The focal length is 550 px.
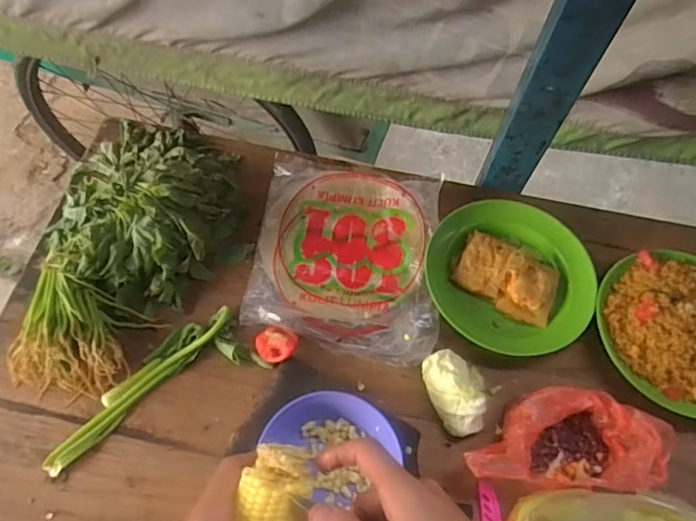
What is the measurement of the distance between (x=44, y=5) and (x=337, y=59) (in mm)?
601

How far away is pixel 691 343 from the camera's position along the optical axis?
673 mm

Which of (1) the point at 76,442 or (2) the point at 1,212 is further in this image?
(2) the point at 1,212

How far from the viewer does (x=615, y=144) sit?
1.075 meters

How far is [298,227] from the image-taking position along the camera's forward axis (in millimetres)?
752

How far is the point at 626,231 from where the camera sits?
32.03 inches

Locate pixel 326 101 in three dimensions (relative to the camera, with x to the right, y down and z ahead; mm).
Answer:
(-44, -330, 1135)

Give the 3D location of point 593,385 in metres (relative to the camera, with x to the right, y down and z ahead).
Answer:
(0.308, 0.156, 0.683)

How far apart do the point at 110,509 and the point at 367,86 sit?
2.769ft

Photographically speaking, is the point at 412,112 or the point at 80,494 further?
the point at 412,112

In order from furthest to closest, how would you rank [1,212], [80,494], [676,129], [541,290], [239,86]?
[1,212] > [239,86] > [676,129] > [541,290] > [80,494]

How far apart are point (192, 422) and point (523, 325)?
429mm

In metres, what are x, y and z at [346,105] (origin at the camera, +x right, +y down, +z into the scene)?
(-0.002, -0.321, 1.128)

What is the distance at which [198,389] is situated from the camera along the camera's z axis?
64.0cm

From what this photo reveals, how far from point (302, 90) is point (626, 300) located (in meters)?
0.737

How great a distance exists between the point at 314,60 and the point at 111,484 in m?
0.825

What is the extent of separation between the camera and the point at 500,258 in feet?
2.409

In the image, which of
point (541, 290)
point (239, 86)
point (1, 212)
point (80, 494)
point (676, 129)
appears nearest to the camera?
point (80, 494)

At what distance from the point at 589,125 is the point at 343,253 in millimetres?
610

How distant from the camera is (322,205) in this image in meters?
0.767

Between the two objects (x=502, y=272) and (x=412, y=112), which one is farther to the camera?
(x=412, y=112)

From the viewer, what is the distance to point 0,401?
2.062 ft

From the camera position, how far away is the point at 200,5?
1.025 meters
